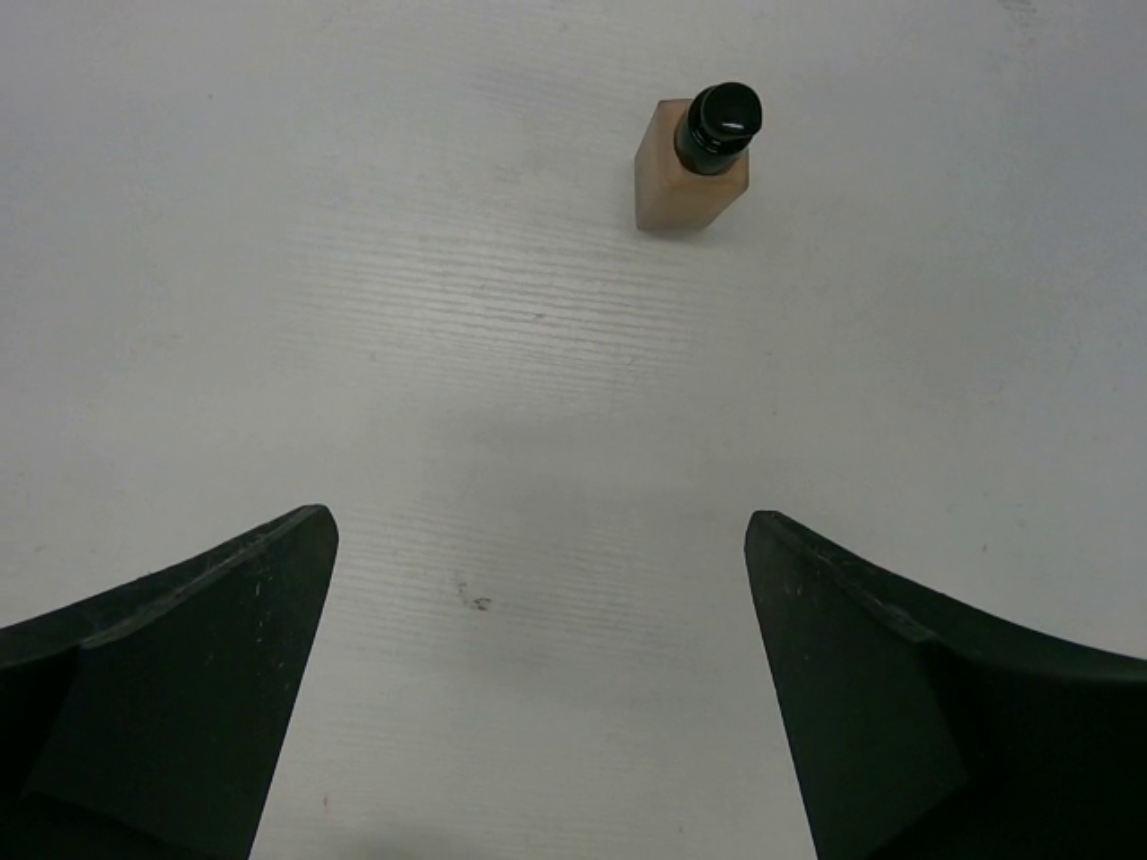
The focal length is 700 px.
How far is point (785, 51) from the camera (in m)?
0.30
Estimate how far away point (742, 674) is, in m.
0.32
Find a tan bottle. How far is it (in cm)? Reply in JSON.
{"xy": [690, 165], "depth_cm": 23.0}
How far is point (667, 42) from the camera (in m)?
0.30
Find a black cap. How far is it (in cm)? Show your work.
Pixel: (723, 117)
Opposite edges: (686, 165), (748, 86)
Size in the image = √((748 − 686)² + (165 − 86)²) = 100 px
Real size ≈ 3.0 cm
Depth = focal length × real size / size in the image = 700 × 3.0 / 100 = 21.0 cm
